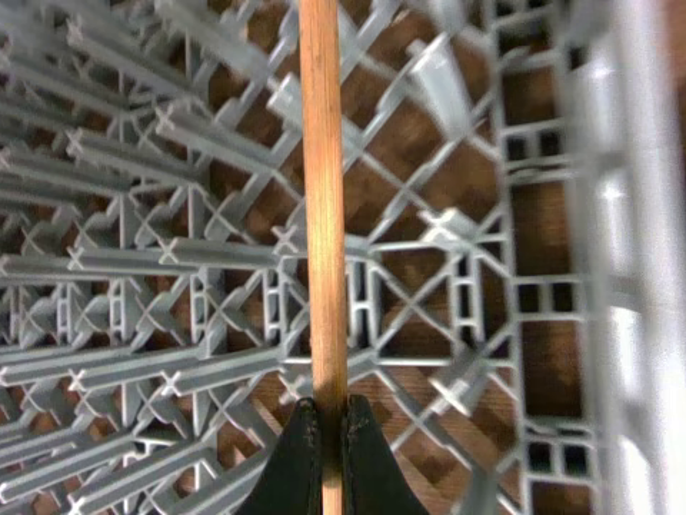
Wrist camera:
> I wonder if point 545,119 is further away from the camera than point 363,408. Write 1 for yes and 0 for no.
1
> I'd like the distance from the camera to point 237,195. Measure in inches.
10.1 inches
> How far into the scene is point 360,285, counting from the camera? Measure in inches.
9.1 inches
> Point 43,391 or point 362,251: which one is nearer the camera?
point 362,251
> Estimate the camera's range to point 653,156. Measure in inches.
4.4 inches
